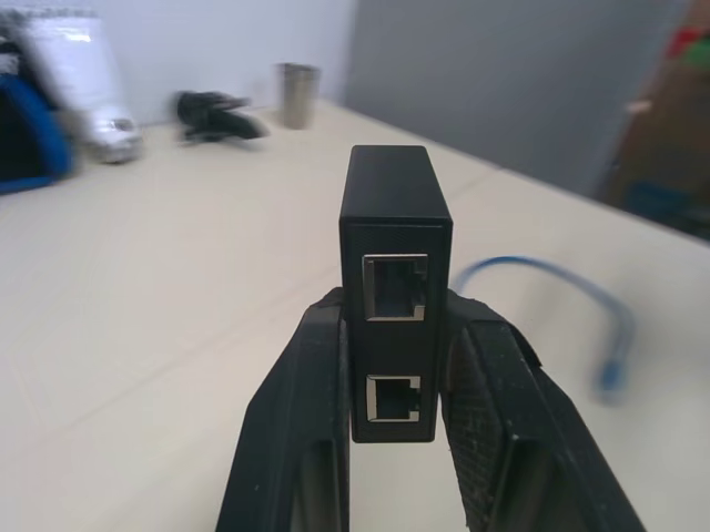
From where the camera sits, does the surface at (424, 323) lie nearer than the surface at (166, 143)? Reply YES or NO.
YES

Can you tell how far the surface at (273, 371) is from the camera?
Approx. 0.068 meters

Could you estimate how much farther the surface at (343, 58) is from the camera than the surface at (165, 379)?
Approx. 0.564 meters

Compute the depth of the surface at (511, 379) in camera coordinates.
Approx. 0.064 meters

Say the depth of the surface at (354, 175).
Approx. 0.095 meters

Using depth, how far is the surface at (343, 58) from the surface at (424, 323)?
Approx. 0.853 meters

